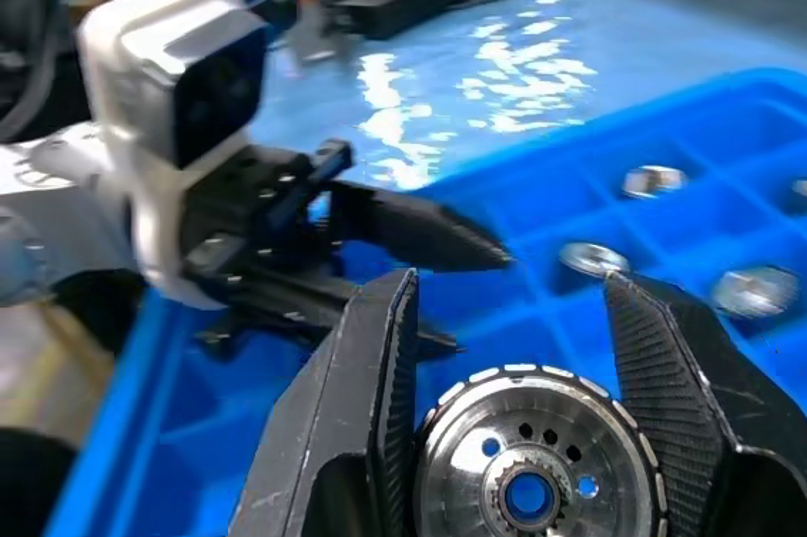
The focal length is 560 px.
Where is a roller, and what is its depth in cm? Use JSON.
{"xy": [531, 493], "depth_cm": 8.1}
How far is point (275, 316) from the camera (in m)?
0.17
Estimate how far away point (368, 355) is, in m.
0.07
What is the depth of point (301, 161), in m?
0.20
